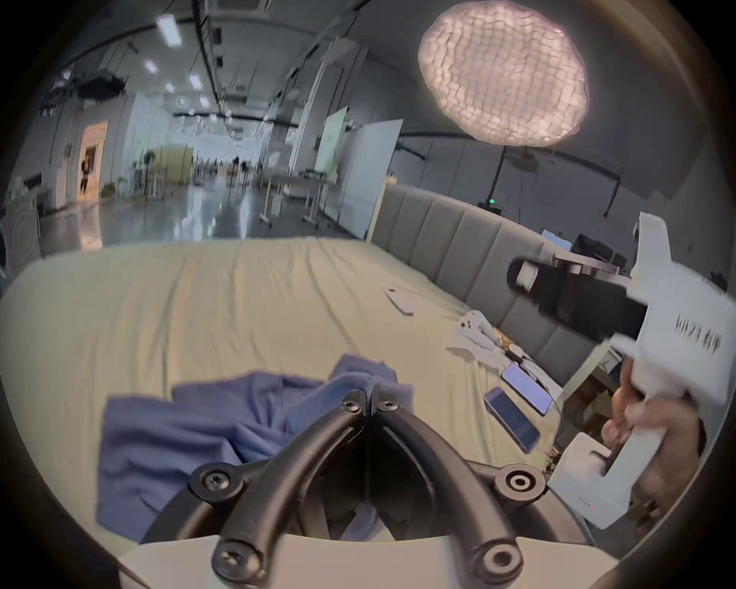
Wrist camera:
Between pixel (x=367, y=226) and pixel (x=223, y=235), what's the distance (metres)? -> 1.8 m
Between pixel (x=310, y=122) and pixel (x=288, y=367), what's the distance (metres)? -> 6.1 m
Between pixel (x=233, y=245) and pixel (x=321, y=163), what's the distance (metres)? -> 3.7 m
Which is nearer to us in this shot, pixel (x=288, y=367) or pixel (x=367, y=226)? -> Pixel (x=288, y=367)
Is the gap between the camera and pixel (x=223, y=235) smaller than 3 m? Reply YES or NO. -> YES
When you look at this photo, can you tell me which of the two, pixel (x=310, y=122) or pixel (x=321, y=163), is positioned farther away from the camera that took it? -> Pixel (x=310, y=122)
